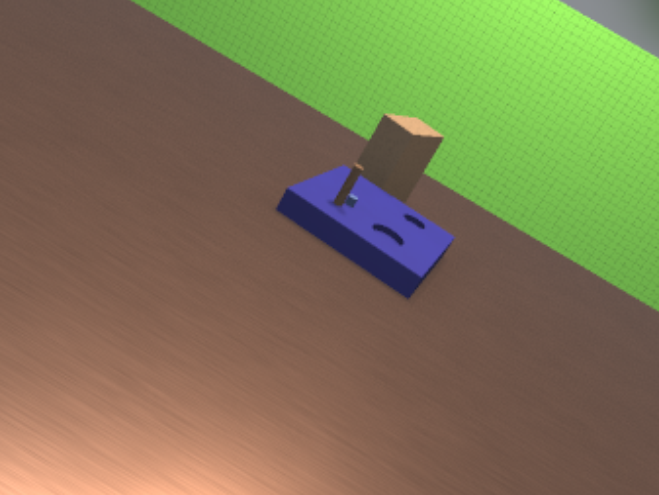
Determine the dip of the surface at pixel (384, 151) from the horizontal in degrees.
90°
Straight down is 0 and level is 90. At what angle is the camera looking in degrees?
67°
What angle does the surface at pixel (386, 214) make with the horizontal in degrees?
0°
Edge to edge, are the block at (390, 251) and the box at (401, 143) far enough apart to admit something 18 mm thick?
no
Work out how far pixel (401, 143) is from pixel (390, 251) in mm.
183 mm
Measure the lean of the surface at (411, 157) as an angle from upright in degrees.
1°
